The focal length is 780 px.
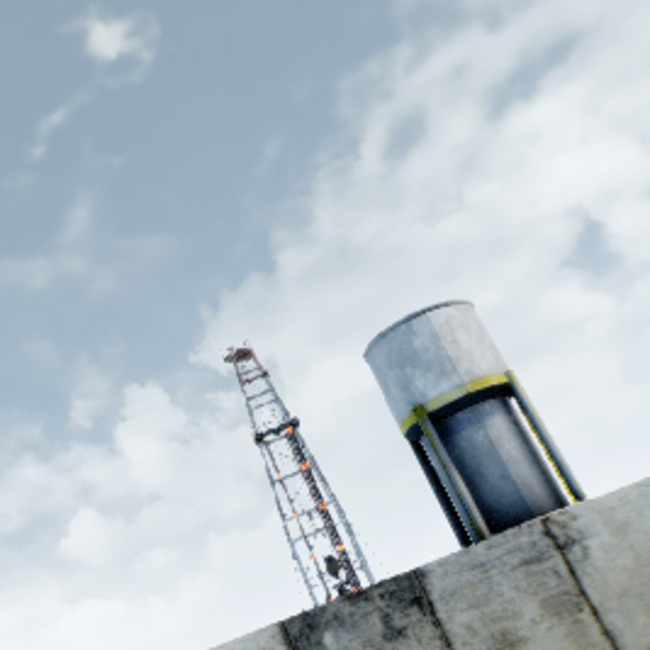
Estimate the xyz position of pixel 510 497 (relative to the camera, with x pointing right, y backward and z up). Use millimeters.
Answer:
(5412, -25119, -5452)

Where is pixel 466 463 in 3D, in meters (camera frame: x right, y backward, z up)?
(4.23, -25.84, -4.56)

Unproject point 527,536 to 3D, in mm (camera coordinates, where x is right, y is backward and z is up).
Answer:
(1674, -7093, -1876)

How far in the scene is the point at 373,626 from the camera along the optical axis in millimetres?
6742

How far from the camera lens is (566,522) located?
7.15m

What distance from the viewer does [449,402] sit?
26020 mm

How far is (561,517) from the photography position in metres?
7.17

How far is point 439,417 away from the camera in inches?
1038

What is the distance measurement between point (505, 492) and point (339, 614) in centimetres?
1934

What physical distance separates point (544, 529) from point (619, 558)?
62 centimetres

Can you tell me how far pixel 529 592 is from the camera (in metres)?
6.90

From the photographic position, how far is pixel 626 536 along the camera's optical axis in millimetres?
7109

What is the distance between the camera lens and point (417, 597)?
22.5 feet

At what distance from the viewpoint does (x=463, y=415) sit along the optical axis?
2623 cm
